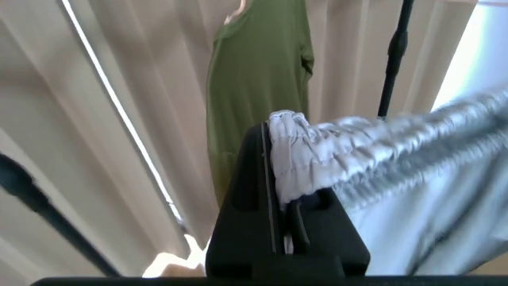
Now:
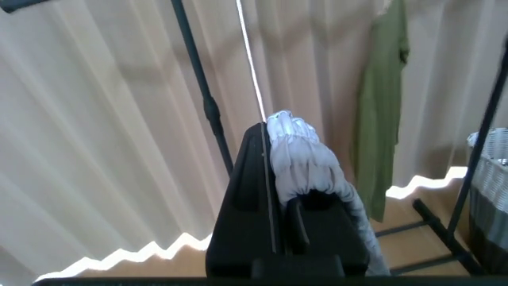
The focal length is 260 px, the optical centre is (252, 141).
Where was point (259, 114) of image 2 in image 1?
[133, 141]
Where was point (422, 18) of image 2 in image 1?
[310, 18]
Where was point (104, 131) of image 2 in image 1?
out of view
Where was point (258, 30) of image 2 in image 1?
[100, 33]
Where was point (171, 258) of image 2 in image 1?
out of view
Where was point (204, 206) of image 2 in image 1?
[83, 261]
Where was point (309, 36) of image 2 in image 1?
[182, 39]
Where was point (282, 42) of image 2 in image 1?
[146, 48]
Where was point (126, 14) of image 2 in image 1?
out of view
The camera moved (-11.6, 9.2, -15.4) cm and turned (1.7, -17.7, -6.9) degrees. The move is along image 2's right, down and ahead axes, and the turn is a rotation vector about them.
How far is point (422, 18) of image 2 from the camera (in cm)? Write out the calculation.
Match in image 1: (310, 18)
Lens distortion: small
Corrected for the turn = (310, 18) rotated by (-1.7, 17.7, 6.9) degrees = (419, 25)
Parallax in y = 25 - 18 = 7 px, too small to triangulate
Depth ≈ 81.2 cm
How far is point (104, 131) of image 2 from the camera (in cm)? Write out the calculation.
Match in image 1: out of view, so can't triangulate
Depth ≈ 86.5 cm
